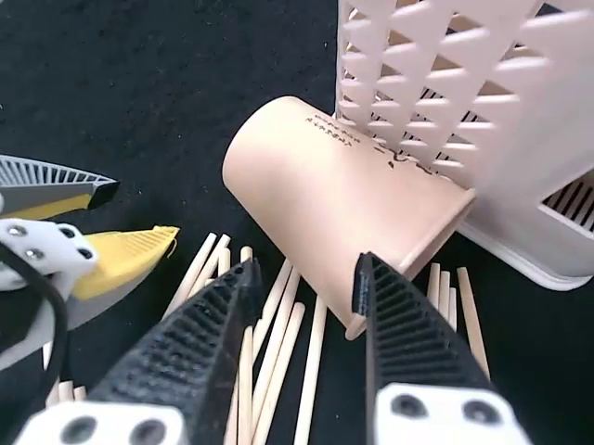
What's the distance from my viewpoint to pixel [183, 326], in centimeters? 10.1 cm.
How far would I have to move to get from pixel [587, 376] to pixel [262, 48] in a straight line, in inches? 9.2 in.
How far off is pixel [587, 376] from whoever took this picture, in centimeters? 18.5 cm.
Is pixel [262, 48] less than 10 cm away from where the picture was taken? No.
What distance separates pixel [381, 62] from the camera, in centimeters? 14.6 cm.
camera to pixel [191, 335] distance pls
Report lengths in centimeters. 9.9 cm.
